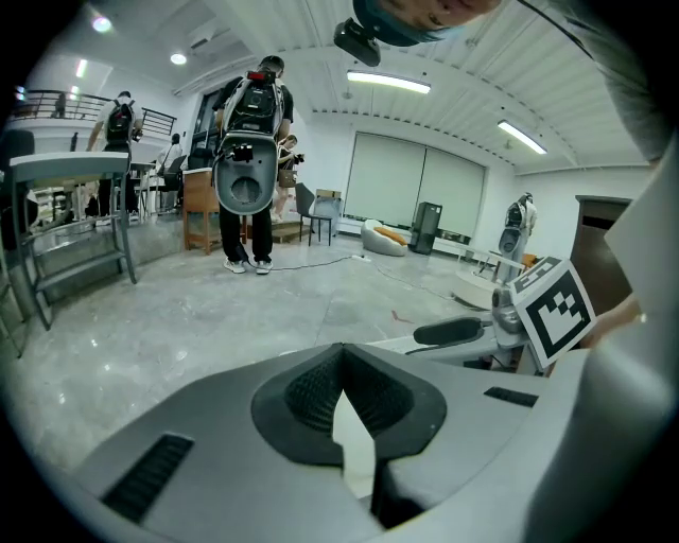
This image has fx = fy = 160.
### The spot at pixel 268,336 further away than the spot at pixel 253,297? Return a boolean.
False

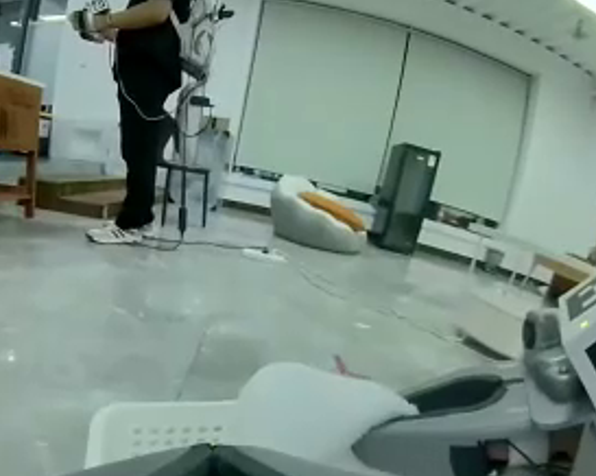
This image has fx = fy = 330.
### The spot at pixel 254,289 further away than the spot at pixel 221,40? Return a boolean.
False

